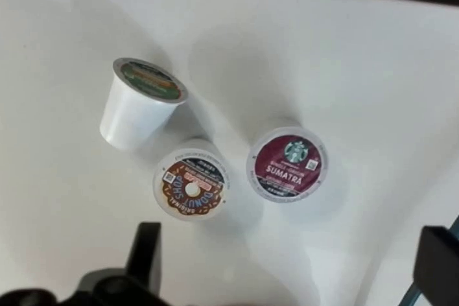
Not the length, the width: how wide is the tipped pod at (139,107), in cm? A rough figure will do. 4cm
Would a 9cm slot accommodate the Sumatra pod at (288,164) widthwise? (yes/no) yes
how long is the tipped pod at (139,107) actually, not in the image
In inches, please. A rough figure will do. 2in
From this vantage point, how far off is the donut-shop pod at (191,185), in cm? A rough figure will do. 30cm
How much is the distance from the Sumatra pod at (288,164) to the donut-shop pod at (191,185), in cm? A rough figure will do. 6cm
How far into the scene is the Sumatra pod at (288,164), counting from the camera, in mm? 294mm
